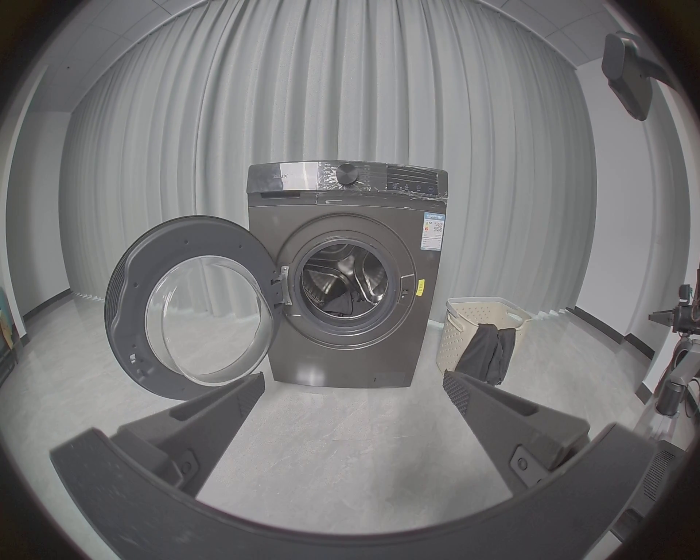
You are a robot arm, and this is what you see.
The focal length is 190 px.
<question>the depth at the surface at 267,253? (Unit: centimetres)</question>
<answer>The depth is 48.3cm.</answer>
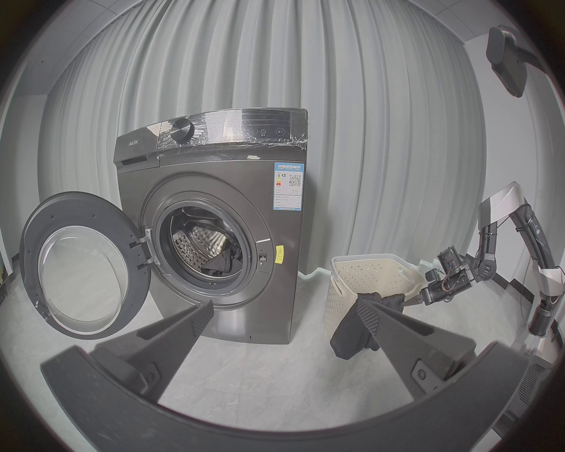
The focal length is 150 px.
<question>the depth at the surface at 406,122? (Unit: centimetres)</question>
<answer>The depth is 70.9cm.</answer>
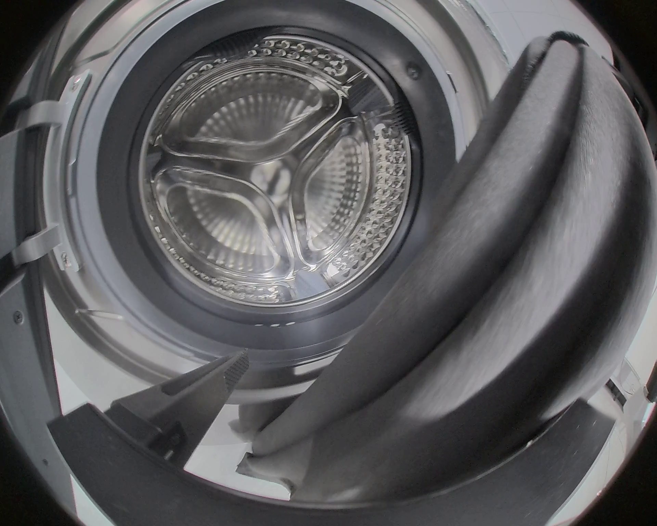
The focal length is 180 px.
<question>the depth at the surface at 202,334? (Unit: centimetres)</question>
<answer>The depth is 12.1cm.</answer>
